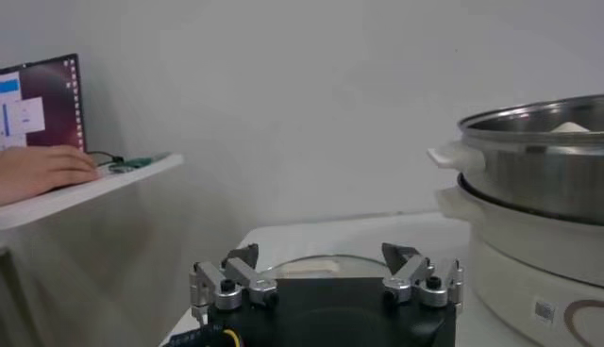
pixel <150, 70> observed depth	72.2 cm.
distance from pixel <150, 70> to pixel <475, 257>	75.2 cm.
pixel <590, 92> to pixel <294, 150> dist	57.4 cm.
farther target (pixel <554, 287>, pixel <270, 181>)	Pixel <270, 181>.
